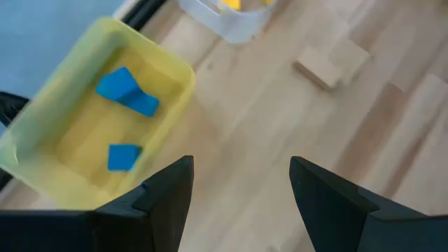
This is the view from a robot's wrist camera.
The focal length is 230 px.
the wood block at (x=323, y=66) actual length: 6.0 centimetres
required jaw opening for the wood block at (x=323, y=66): 3.6 centimetres
